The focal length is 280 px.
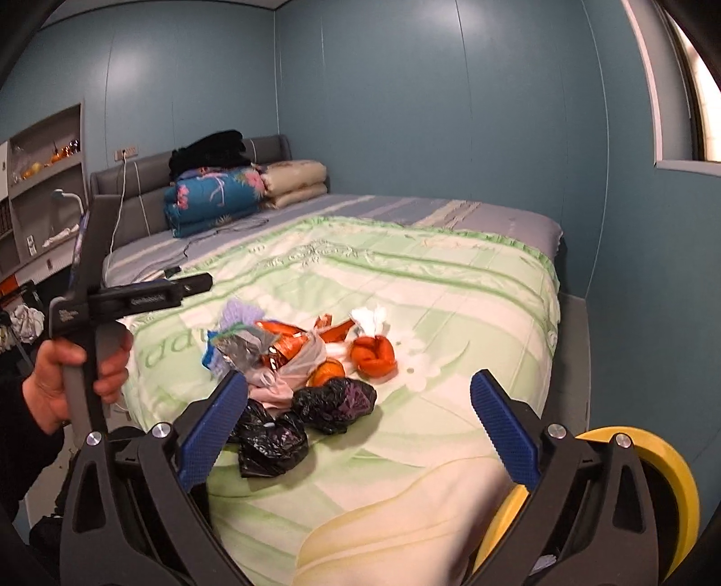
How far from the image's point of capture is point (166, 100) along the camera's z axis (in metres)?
1.381

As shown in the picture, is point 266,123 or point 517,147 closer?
point 517,147

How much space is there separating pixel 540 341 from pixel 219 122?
262.7 cm

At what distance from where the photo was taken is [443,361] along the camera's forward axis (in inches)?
13.14

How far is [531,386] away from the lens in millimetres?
310

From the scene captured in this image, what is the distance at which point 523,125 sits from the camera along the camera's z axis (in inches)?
45.85

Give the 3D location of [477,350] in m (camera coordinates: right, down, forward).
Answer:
(0.157, 0.077, 0.343)

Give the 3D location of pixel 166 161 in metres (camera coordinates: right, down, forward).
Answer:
(-1.448, -0.982, 1.516)

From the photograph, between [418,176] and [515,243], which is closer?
[515,243]

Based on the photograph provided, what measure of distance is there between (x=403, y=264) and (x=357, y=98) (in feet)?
5.840

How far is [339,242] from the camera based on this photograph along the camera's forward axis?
85.9cm

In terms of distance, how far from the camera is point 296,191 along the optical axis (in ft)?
6.384

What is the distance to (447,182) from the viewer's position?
1640mm

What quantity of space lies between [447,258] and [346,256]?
10.56 inches

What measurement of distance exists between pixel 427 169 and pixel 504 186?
53.2cm

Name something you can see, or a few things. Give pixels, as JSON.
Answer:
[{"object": "yellow-rimmed bin", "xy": [649, 478]}]

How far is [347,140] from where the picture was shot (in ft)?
6.401

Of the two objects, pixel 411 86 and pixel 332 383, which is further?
pixel 411 86
